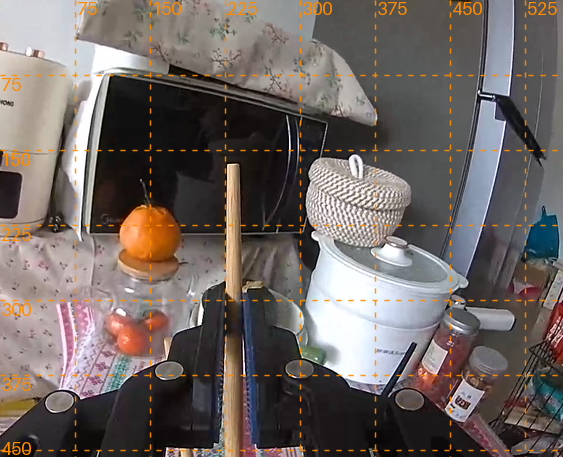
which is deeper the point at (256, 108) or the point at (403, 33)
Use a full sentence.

Comparing the point at (403, 33) and the point at (256, 108), the more distant object is the point at (403, 33).

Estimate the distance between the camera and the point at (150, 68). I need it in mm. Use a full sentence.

From the lens, the point at (150, 68) is about 454mm away.

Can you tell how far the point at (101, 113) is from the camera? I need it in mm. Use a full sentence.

From the lens, the point at (101, 113) is about 436mm away.

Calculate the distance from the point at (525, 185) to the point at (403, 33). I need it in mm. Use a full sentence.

As the crow flies, the point at (525, 185) to the point at (403, 33) is 622mm.

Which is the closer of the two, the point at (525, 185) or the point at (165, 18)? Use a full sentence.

Of the two, the point at (525, 185) and the point at (165, 18), the one nearest the camera is the point at (165, 18).

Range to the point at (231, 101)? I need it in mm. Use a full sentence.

From the viewpoint of this photo, the point at (231, 101) is 567mm away.

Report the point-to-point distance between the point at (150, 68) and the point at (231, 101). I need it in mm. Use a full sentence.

As the crow flies, the point at (150, 68) to the point at (231, 101) is 155mm.

